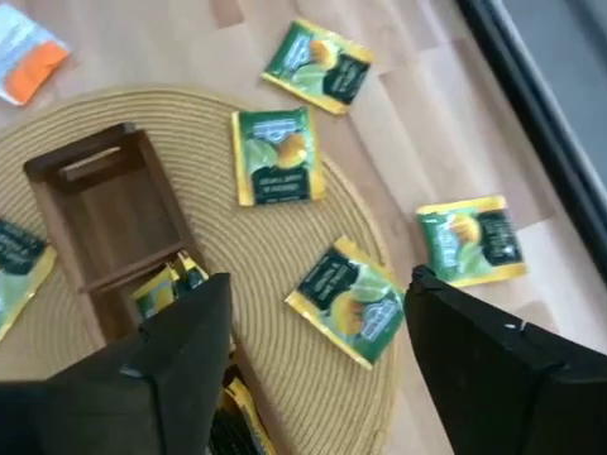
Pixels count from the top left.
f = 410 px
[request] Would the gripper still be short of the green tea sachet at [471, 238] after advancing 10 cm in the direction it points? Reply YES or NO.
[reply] YES.
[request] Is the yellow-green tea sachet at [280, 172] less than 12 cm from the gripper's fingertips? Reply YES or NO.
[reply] NO.
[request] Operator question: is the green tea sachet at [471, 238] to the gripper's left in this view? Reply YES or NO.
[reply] NO.
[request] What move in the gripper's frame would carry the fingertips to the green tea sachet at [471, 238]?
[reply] Right 13.1 cm, down 6.6 cm and forward 19.7 cm.
